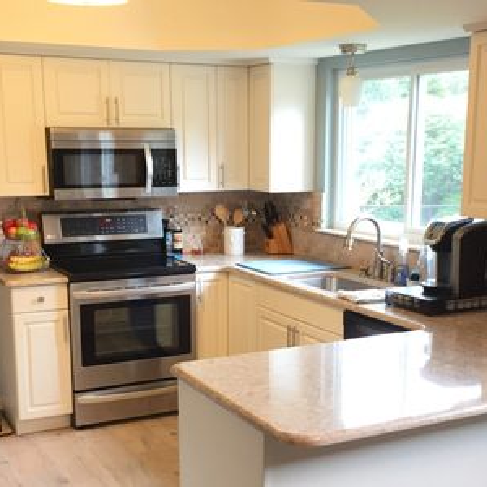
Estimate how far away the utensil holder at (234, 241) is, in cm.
466.0
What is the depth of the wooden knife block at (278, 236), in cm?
468.8
